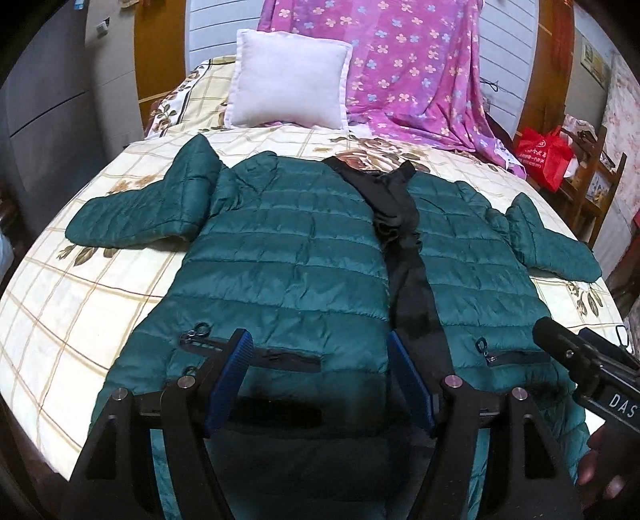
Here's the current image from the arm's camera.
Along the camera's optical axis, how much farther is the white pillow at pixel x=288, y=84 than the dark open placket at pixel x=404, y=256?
0.367 m

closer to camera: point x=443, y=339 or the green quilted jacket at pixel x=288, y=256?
point x=443, y=339

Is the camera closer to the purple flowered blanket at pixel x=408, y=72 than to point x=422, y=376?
no

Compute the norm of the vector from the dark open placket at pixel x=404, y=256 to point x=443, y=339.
0.103 m

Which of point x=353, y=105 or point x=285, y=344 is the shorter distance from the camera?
point x=285, y=344

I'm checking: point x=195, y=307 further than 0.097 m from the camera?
yes

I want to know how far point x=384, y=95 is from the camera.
0.811 m

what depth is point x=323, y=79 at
0.644 m

